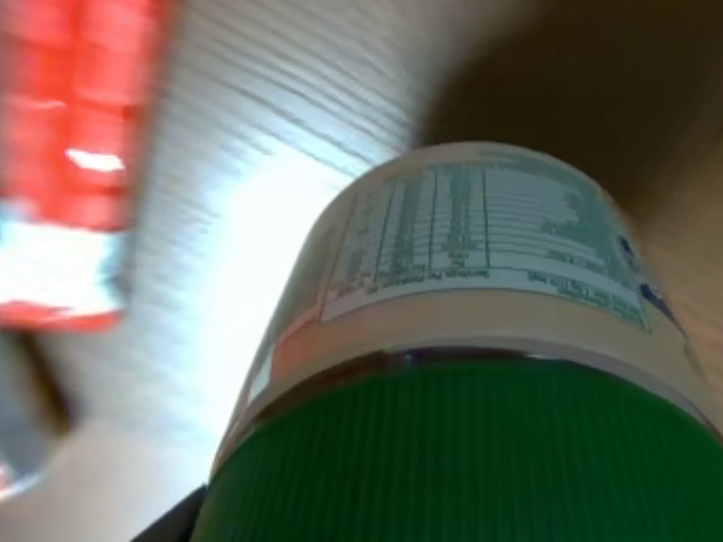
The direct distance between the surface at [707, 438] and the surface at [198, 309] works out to 0.147 m.
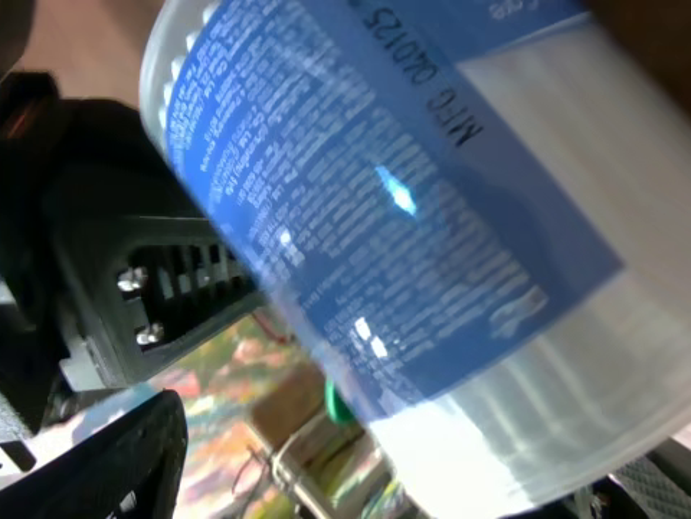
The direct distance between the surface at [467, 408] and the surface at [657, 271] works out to 0.032 m.
